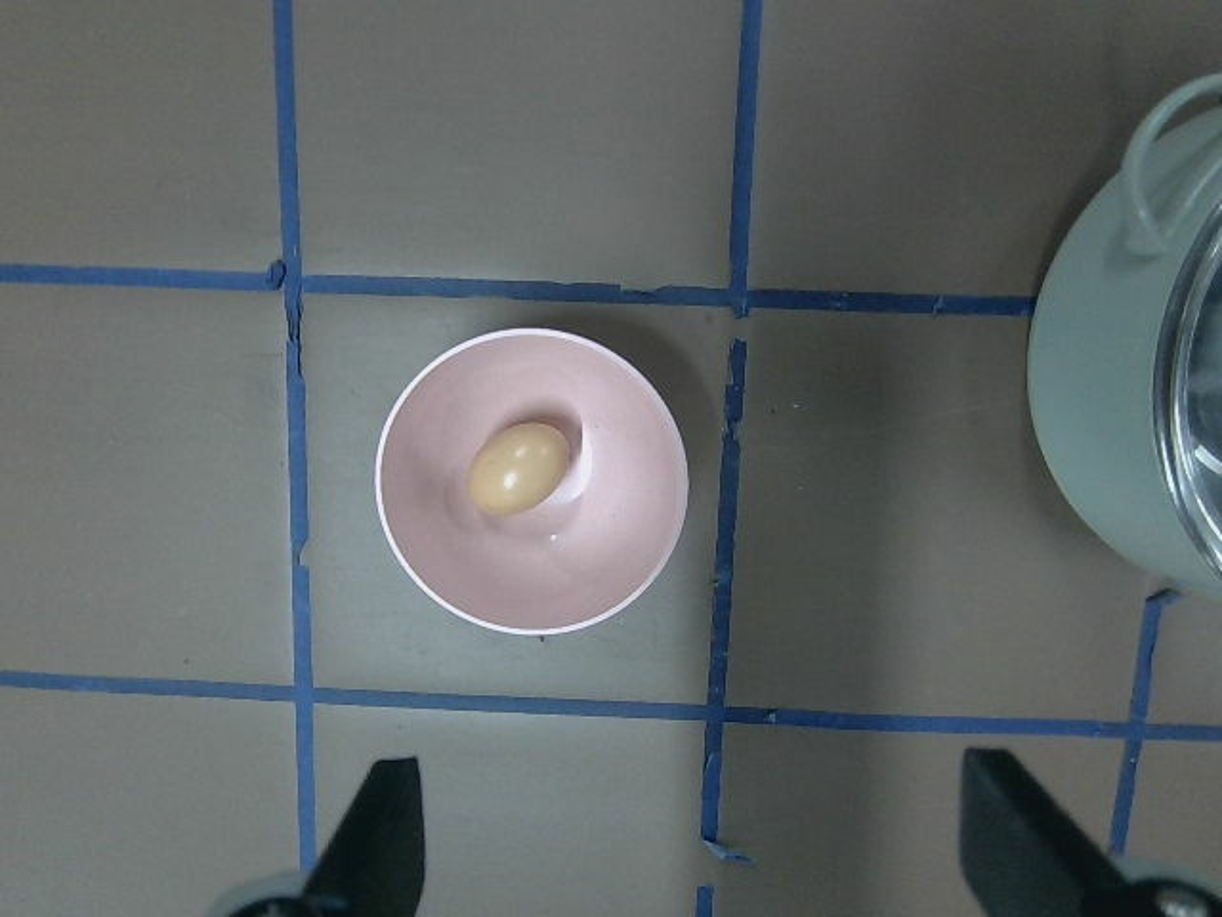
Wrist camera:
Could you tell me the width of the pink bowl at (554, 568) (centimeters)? 15.1
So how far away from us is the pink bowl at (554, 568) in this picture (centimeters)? 48.0
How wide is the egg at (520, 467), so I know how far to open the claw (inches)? 2.2
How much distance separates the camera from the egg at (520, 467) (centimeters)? 45.3
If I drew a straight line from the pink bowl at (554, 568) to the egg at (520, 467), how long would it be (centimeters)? 6.4
